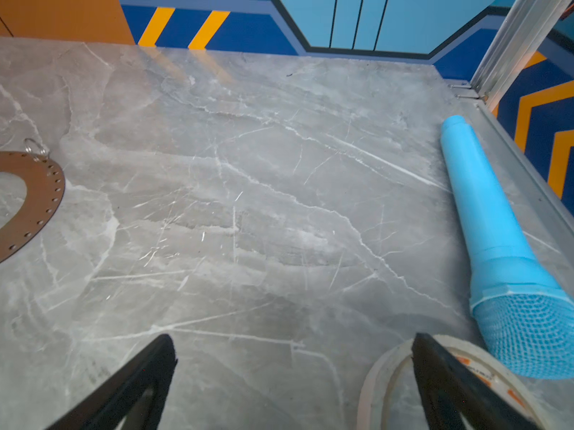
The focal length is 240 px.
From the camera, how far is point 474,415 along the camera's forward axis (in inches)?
2.51

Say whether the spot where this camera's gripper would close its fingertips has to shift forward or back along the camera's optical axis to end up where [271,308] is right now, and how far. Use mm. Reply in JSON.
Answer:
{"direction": "forward", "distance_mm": 73}

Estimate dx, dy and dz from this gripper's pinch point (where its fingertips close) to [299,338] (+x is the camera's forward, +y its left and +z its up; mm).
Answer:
(63, -7, -27)

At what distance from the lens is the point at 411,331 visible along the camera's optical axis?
0.16 meters

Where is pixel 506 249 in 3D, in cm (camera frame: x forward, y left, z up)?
(15.5, -14.4, -2.1)

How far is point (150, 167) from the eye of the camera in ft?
0.79

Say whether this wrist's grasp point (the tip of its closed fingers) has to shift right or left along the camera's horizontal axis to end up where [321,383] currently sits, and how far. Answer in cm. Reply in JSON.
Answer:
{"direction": "right", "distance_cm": 2.0}

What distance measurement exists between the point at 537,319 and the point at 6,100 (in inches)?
21.33

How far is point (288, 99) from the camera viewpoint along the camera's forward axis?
1.049ft

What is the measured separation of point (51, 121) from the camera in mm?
279

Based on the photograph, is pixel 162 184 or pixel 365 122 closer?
pixel 162 184

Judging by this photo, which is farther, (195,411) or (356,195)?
(356,195)

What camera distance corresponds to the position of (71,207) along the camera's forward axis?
0.699 ft

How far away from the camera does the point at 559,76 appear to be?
0.30 m

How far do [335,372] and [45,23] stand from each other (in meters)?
0.61

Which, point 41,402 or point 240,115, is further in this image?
point 240,115

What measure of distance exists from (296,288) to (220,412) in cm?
7.9

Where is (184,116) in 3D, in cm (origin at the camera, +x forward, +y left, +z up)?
(29.2, 12.3, 11.2)

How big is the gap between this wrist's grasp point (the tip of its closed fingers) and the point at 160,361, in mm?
47

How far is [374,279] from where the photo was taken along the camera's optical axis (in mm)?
182

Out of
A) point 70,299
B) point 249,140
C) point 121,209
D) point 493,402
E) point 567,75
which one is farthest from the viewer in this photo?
point 567,75

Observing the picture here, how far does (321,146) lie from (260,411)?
0.732ft

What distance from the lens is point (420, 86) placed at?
35.1 cm

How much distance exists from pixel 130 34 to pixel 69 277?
393 millimetres

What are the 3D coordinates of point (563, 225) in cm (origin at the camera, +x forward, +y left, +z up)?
(24.3, -28.5, -1.0)

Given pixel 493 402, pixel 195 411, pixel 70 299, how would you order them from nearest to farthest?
pixel 493 402 → pixel 195 411 → pixel 70 299

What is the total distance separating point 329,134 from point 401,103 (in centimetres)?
12.7
